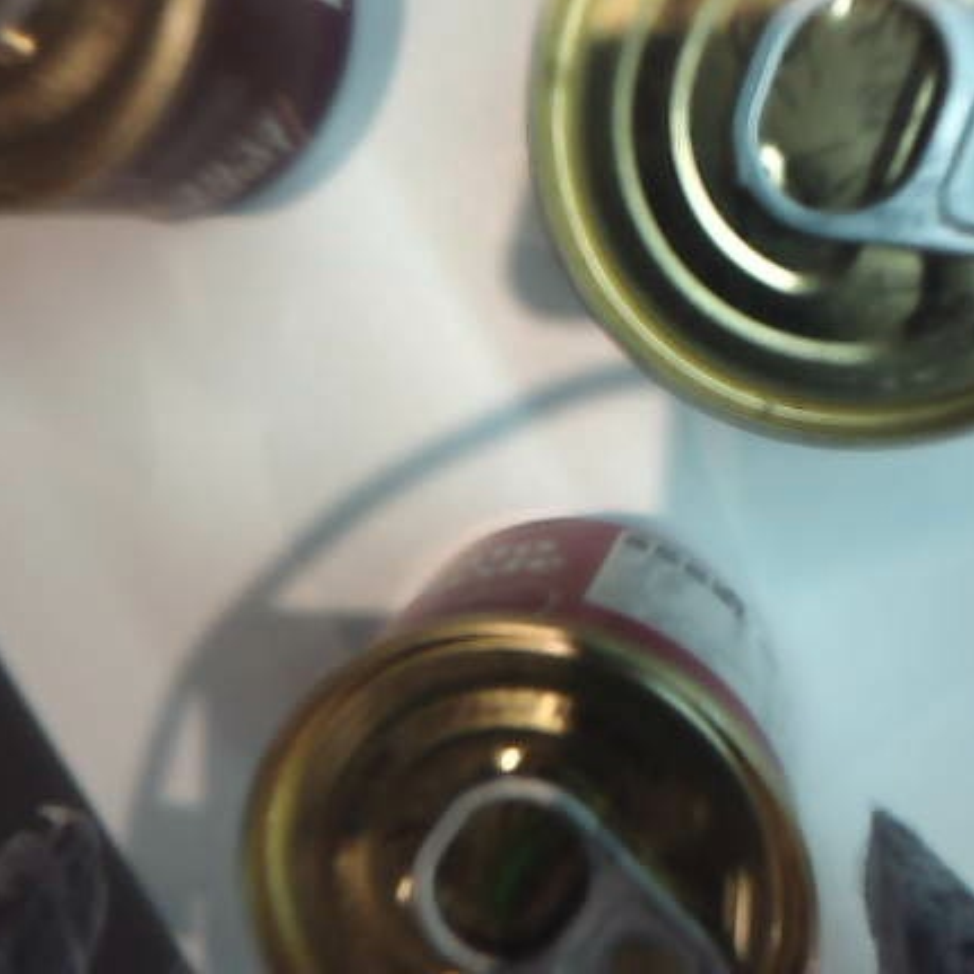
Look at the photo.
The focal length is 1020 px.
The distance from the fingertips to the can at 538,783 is 0.7 cm.
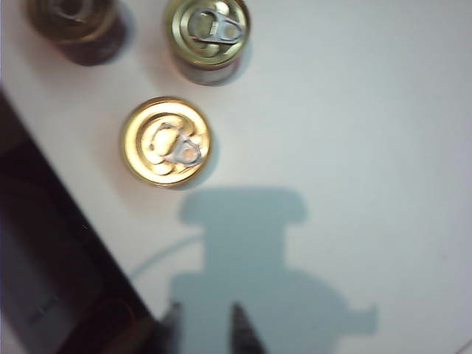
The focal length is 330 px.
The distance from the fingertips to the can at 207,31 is 17.1 cm.
